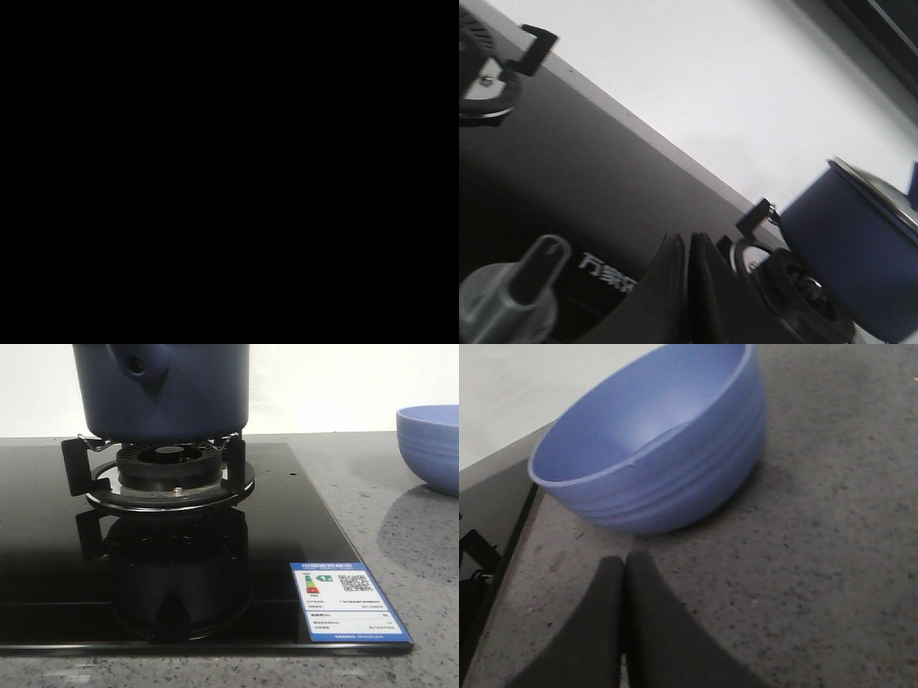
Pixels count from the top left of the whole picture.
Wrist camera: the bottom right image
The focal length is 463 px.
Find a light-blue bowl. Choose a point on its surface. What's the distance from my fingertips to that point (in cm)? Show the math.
Where the fingertips would meet: pixel (629, 589), depth: about 11.7 cm
Light-blue bowl: pixel (656, 448), depth: about 20.5 cm
Ahead = object depth - fingertip depth = 20.5 - 11.7 = 8.8 cm
Right of the fingertips: about 1.3 cm
Down from the fingertips: about -3.8 cm
Distance = sqrt(ahead^2 + right^2 + down^2) = sqrt(8.8^2 + 1.3^2 + (-3.8)^2) = 9.7 cm
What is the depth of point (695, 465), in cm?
21.5
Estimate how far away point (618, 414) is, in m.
0.358
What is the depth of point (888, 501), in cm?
21.1
